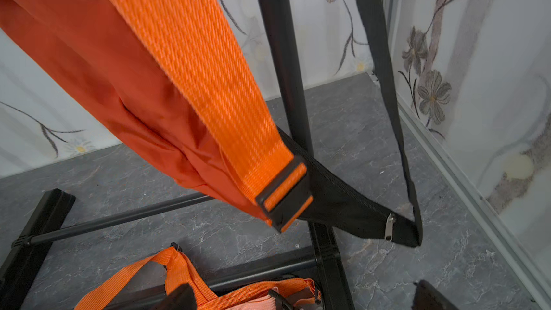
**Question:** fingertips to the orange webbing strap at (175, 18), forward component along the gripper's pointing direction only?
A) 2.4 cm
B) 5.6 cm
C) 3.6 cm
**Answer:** B)

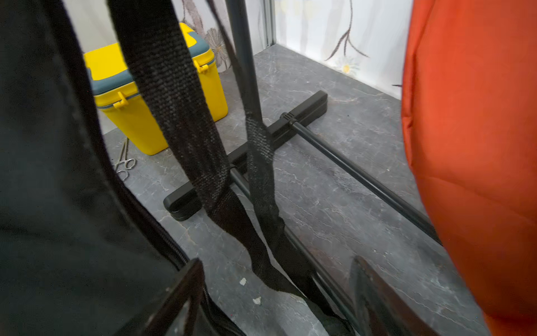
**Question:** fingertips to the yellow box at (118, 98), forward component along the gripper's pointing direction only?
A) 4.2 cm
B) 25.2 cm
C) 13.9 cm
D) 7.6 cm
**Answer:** B)

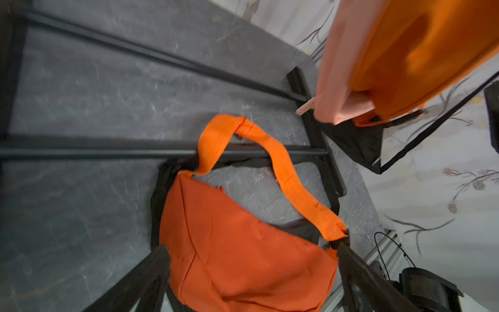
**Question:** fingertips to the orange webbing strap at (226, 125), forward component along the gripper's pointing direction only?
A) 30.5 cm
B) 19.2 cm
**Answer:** B)

